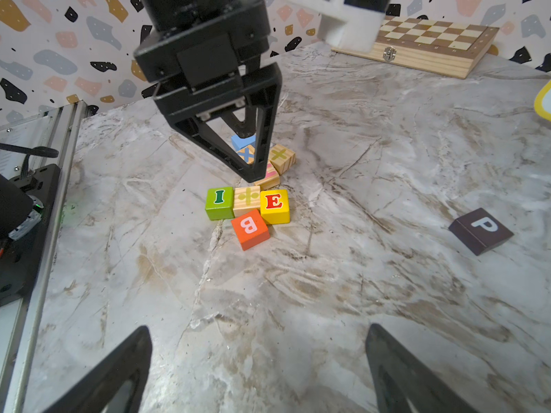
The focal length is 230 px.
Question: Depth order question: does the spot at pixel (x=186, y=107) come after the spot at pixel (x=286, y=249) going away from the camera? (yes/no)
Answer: No.

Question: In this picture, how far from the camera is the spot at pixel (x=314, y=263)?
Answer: Depth: 216 millimetres.

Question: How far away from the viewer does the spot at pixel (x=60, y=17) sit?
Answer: About 375 millimetres.

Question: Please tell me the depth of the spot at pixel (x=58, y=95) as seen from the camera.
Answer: Approximately 437 millimetres.

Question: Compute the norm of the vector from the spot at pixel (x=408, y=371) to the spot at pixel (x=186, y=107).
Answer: ~136 millimetres

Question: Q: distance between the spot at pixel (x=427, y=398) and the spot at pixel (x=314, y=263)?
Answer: Around 150 millimetres, point to point.

